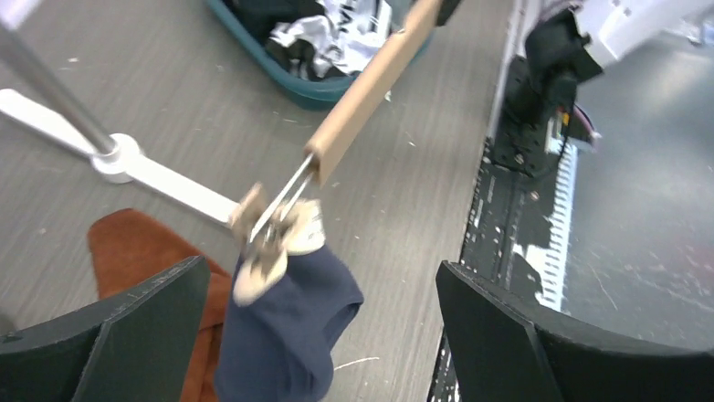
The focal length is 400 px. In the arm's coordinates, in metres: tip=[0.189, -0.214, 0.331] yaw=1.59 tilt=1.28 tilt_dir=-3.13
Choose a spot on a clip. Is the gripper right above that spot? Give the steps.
Clip: pixel (273, 233)
Going straight down, the gripper lands at: (311, 349)
Offset right in the picture ≈ -0.020 m
Offset up in the picture ≈ 0.019 m
Picture right, in the arm's axes = (cos(yaw), sin(yaw)) = (cos(1.59), sin(1.59)) = (-0.019, 1.000)
Picture up, in the arm's axes = (-sin(yaw), cos(yaw)) = (-1.000, -0.019)
Move = offset right * picture right + offset up * picture up = -0.020 * (-0.019, 1.000) + 0.019 * (-1.000, -0.019) = (-0.019, -0.020) m
Target = tip + move = (0.189, -0.214) + (-0.019, -0.020) = (0.170, -0.234) m
Distance to move = sqrt((-0.019)^2 + (-0.020)^2) = 0.028 m
Lined up (within 0.02 m)? 0.028 >= 0.02, so no
